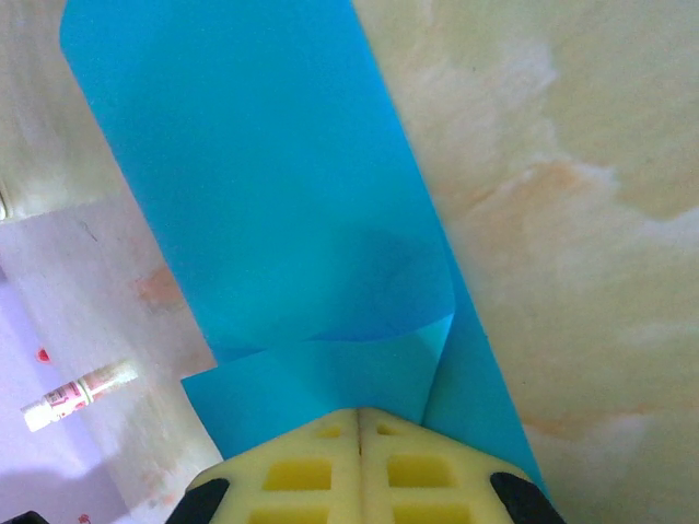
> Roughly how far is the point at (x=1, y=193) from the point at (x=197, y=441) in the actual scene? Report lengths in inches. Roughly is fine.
11
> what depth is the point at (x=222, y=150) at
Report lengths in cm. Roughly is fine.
9
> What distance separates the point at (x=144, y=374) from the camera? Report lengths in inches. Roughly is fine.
9
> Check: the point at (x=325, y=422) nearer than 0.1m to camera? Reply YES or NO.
YES
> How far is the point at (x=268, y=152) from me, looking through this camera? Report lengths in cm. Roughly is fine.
8
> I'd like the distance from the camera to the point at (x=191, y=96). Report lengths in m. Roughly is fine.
0.09
